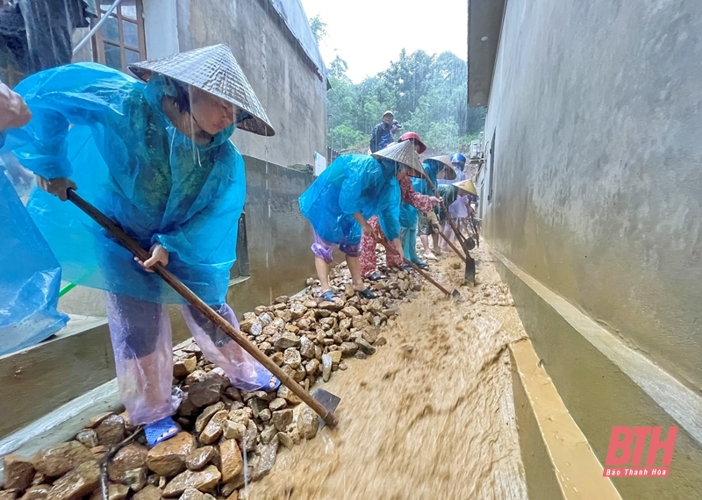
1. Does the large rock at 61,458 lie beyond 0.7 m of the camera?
Yes
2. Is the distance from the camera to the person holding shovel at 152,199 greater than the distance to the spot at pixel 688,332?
Yes
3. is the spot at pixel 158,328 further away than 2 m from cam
No
